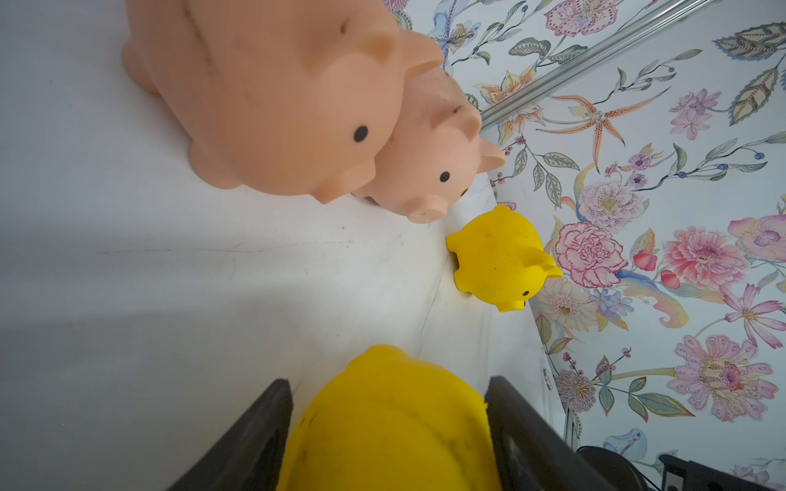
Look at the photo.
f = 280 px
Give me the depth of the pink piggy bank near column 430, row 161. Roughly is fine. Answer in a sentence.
The estimated depth of the pink piggy bank near column 430, row 161 from the camera is 18 cm.
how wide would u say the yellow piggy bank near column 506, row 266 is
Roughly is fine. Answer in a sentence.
The real-world width of the yellow piggy bank near column 506, row 266 is close to 11 cm.
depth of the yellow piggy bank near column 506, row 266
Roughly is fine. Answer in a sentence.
The distance from the camera to the yellow piggy bank near column 506, row 266 is 30 cm.
